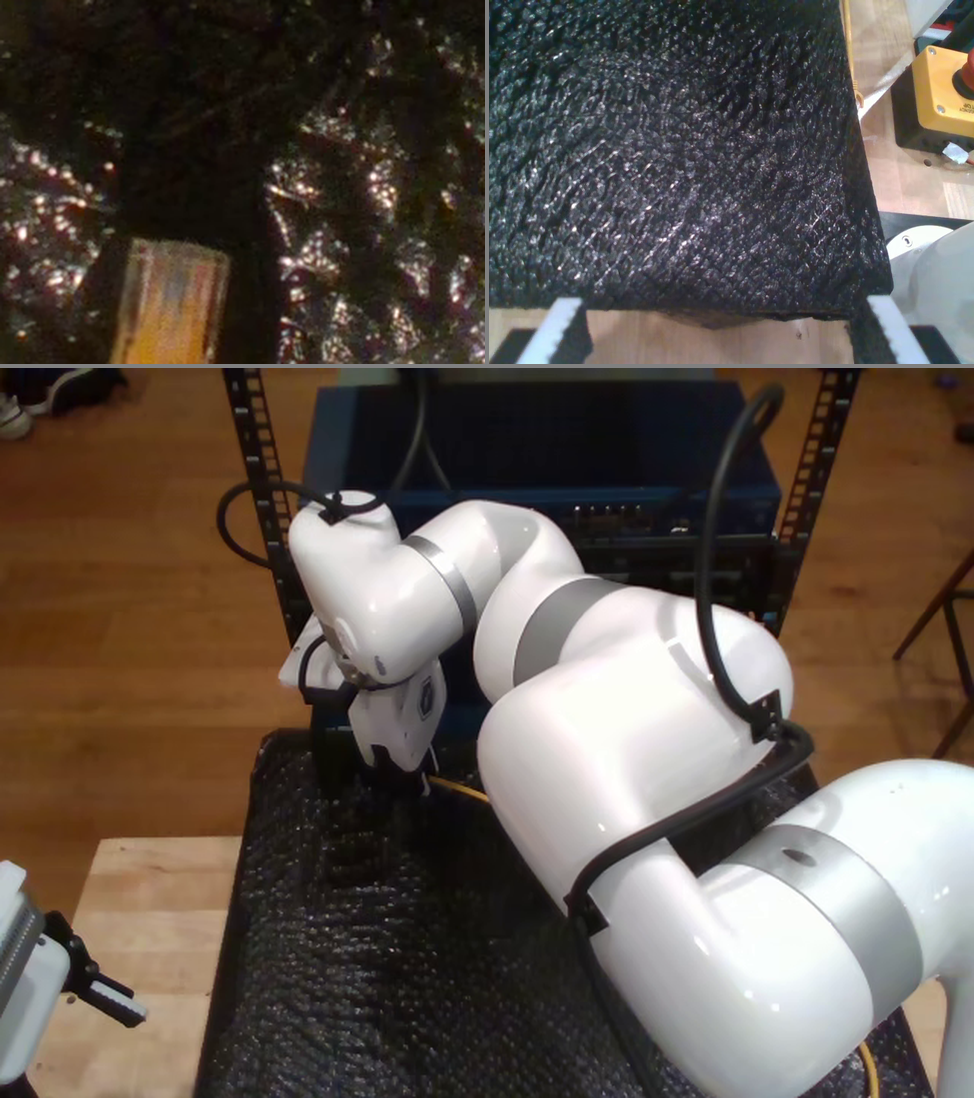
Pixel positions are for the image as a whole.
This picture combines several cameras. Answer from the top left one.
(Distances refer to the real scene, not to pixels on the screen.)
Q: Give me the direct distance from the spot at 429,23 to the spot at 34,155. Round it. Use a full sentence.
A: In the real scene, the spot at 429,23 and the spot at 34,155 are separated by 5 centimeters, point to point.
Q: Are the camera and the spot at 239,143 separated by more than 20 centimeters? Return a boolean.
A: False
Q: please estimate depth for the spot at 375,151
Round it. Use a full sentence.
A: Measured from the camera, the spot at 375,151 is 14 centimeters away.
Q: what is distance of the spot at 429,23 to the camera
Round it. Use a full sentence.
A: The spot at 429,23 appears at a camera distance of 13 centimeters.
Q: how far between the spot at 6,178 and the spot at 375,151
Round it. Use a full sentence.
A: A straight line from the spot at 6,178 to the spot at 375,151 would be 5 centimeters long.
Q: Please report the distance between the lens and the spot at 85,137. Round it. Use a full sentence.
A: The distance from the camera to the spot at 85,137 comes out to 13 centimeters.
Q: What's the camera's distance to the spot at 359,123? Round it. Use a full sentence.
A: The depth of the spot at 359,123 is 14 centimeters.
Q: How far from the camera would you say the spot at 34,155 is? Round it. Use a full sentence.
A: The camera sees the spot at 34,155 at a depth of 13 centimeters.
